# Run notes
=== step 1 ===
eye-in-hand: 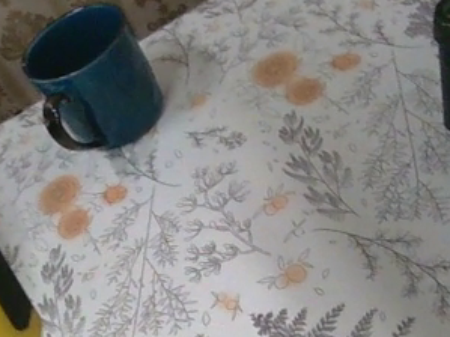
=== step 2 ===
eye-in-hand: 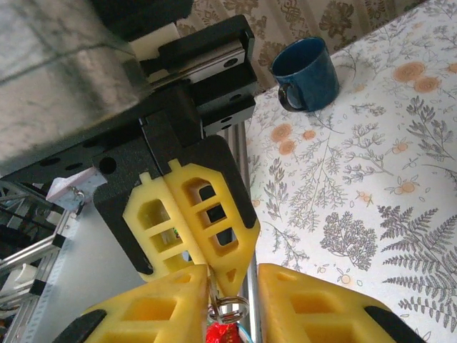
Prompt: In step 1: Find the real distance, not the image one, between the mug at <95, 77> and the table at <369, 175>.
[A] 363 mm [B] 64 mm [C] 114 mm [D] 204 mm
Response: D

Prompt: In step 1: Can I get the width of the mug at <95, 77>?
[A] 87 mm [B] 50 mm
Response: A

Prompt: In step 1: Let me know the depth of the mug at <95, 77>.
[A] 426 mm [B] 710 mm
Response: A

